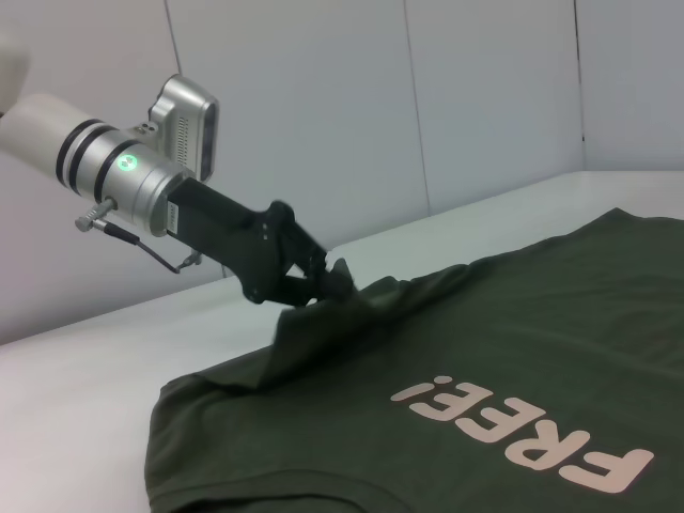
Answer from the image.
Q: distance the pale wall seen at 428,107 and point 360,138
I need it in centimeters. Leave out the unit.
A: 13.6
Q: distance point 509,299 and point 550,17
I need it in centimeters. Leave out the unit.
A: 72.5
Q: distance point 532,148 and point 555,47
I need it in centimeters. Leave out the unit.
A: 17.8
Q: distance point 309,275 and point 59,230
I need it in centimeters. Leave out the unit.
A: 43.2
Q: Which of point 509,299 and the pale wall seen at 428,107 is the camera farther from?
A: pale wall seen at 428,107
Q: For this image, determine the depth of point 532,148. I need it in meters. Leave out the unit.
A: 1.171
